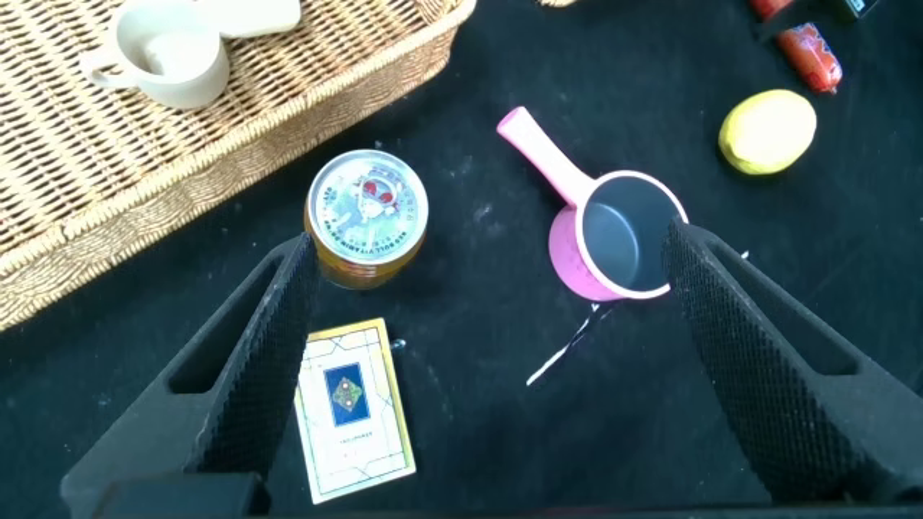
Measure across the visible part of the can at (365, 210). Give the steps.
Real span ≈ 6.8 cm
Edges: (344, 153), (390, 278)
Span in the image = √((390 − 344)² + (278 − 153)²) = 133 px
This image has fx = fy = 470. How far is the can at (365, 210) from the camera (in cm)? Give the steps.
Distance from the camera = focal length × real span / span in the image = 470 × 6.8 / 133 = 24.0 cm
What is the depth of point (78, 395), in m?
0.26
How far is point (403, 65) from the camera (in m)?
0.29
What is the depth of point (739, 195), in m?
0.41
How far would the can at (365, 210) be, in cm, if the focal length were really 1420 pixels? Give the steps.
Distance from the camera = focal length × real span / span in the image = 1420 × 6.8 / 133 = 72.6 cm
